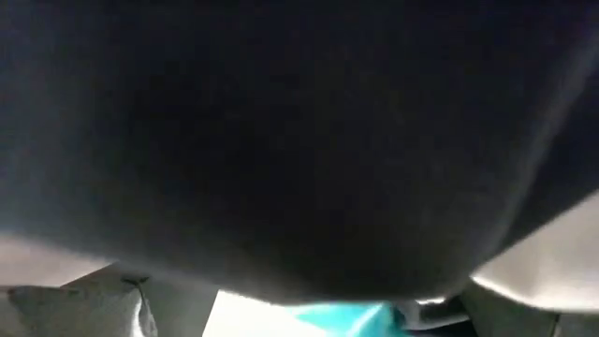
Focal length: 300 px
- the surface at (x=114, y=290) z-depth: 5.5 centimetres
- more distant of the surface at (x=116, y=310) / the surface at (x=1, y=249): The surface at (x=1, y=249)
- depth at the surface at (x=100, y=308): 4.9 centimetres
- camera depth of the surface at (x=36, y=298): 3.8 centimetres
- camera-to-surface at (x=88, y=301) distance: 4.7 centimetres
